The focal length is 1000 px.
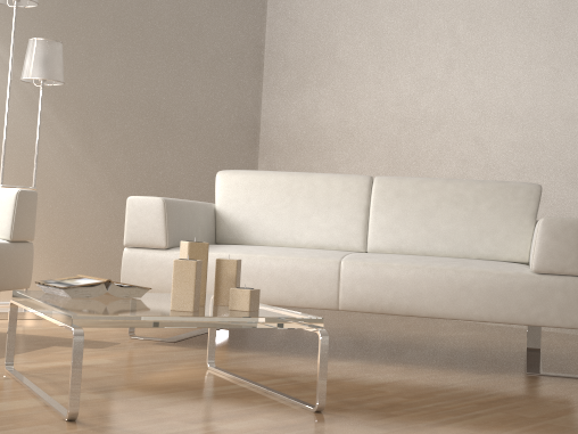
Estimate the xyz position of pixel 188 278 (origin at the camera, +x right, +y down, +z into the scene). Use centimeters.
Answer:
(-27, 16, 271)

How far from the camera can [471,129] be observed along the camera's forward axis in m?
5.85

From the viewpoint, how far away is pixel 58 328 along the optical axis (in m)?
4.33

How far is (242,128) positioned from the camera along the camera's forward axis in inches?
264

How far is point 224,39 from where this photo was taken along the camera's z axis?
6.53 m

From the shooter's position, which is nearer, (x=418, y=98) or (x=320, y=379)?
(x=320, y=379)

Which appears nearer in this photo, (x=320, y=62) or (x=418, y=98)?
(x=418, y=98)

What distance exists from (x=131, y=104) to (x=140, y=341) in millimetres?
2220

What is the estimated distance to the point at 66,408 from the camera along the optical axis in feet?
8.50

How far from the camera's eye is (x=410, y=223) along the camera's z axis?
4339 mm

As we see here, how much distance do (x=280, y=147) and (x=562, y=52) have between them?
2.05 metres

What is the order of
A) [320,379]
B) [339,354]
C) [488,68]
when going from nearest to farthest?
[320,379] → [339,354] → [488,68]

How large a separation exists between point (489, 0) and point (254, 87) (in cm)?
177

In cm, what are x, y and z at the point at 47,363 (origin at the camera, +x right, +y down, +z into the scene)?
(-79, 48, 332)

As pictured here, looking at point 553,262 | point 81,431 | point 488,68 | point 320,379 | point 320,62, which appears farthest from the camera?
point 320,62

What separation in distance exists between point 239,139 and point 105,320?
4282 mm

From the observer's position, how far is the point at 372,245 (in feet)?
14.3

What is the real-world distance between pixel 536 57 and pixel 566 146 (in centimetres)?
54

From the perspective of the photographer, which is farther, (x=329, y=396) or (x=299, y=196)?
(x=299, y=196)

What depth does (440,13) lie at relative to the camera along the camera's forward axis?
6.00 metres

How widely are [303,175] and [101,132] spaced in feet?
5.58

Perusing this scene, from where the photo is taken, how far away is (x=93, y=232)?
574cm

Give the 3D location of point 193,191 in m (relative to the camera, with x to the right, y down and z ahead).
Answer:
(-0.61, -0.16, 6.37)
